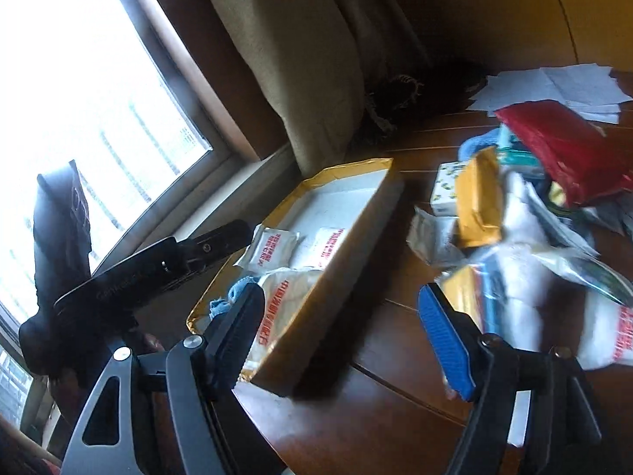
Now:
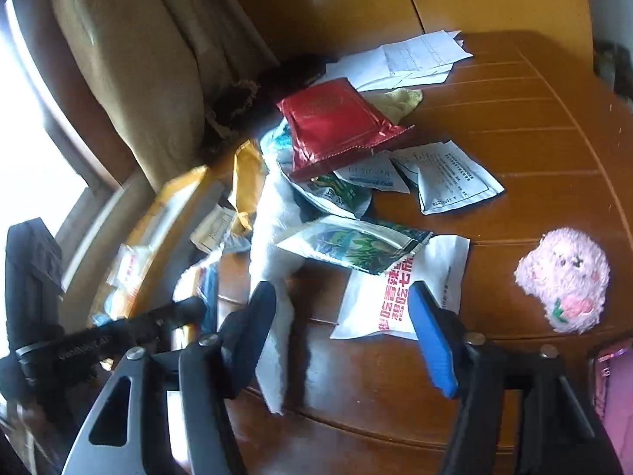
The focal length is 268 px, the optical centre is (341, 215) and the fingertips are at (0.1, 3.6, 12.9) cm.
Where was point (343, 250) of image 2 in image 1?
[598, 280]
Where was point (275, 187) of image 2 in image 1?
[524, 204]
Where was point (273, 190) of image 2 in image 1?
[525, 208]
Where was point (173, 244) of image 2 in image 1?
[358, 236]
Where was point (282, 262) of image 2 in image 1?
[544, 285]
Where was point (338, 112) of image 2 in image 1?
[587, 144]
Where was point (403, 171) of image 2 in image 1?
[620, 213]
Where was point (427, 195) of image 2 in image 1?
out of view
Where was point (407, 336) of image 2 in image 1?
out of view
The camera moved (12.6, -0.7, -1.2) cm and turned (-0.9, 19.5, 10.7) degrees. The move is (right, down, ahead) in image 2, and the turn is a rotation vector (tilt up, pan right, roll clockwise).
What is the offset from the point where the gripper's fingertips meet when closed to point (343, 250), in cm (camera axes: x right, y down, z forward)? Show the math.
Same point in image 1: (598, 280)
Lens distortion: too large to triangulate
Depth ≈ 15.6 cm
Right of the camera = (x − centre x) × depth / focal length = (343 − 341) × 15.6 / 268 = 0.1 cm
Down from the camera = (y − centre y) × depth / focal length = (250 − 215) × 15.6 / 268 = 2.0 cm
From the fingertips = (right, down, depth) − fingertips = (0.1, 2.0, 15.6) − (0.1, 3.6, 12.9) = (0.0, -1.6, 2.7) cm
If I closed now, would that point be between the fingertips? no
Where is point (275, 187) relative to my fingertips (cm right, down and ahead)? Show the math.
Same point in image 1: (524, 204)
Lens distortion: too large to triangulate
Depth ≈ 21.0 cm
Right of the camera ≈ -5.3 cm
Down from the camera ≈ -2.3 cm
From the fingertips = (right, down, depth) − fingertips = (-5.3, -2.3, 21.0) − (0.1, 3.6, 12.9) = (-5.4, -5.9, 8.1) cm
If I closed now, would that point be between the fingertips? no
